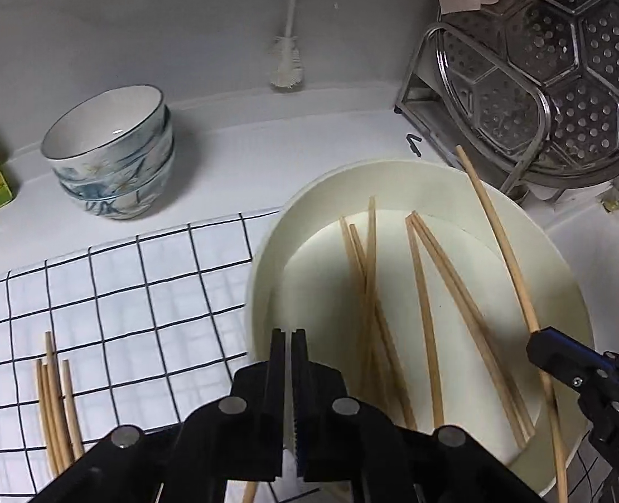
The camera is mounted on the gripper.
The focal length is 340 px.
distance from camera to the white brush @ [288, 57]? Give it in millimeters.
341 mm
How much farther from the camera is point [261, 309] than point [141, 467]? Give it in millimeters.
158 mm
The checked cloth @ [109, 303] is how far from the camera? Give it in millimeters.
247 mm
